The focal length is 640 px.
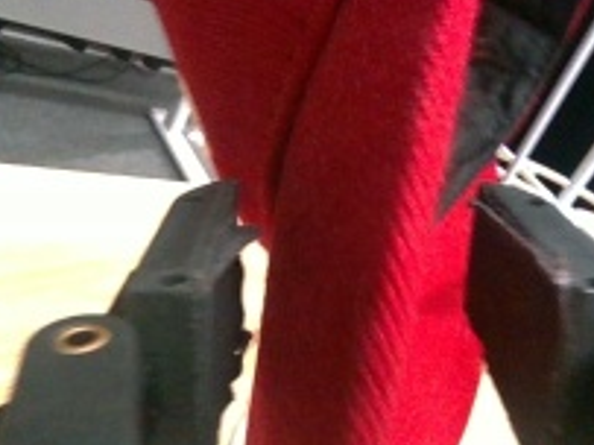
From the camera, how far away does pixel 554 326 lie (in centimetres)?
7.6

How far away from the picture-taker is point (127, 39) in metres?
1.655

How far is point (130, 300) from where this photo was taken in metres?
0.074

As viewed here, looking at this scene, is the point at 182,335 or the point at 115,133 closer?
the point at 182,335

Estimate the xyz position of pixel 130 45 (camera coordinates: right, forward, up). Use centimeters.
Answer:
(-44.3, 168.3, 47.1)

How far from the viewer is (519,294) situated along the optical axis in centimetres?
8.5

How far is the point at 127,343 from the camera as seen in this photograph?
69 millimetres

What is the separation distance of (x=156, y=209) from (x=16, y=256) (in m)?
0.133

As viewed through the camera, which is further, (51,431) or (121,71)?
(121,71)

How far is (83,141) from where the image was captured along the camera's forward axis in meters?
1.635

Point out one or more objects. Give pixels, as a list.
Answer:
- red cap (367,226)

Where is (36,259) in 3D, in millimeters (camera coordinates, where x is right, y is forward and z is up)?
(-161, 394, -23)

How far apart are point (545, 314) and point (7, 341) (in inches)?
12.60

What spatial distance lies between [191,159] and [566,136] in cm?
95.5

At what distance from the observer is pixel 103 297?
1.295 ft

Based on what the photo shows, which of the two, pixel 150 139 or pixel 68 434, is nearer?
pixel 68 434

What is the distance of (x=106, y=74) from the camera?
2016 millimetres
